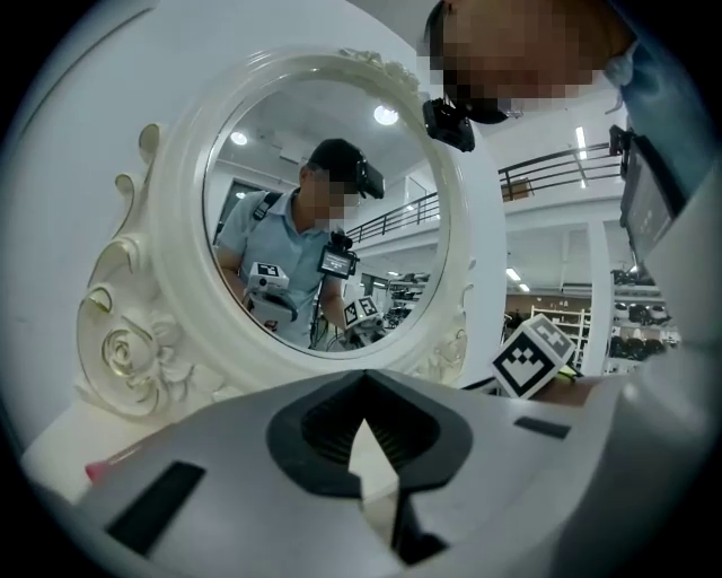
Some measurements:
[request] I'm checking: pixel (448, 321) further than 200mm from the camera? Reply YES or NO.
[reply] YES
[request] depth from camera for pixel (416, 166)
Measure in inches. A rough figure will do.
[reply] approximately 145in
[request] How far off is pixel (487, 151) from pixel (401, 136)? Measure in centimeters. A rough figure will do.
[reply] approximately 360cm
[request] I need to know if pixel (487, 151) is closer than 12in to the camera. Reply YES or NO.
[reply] NO
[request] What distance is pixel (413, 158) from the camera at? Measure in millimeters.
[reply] approximately 3543mm
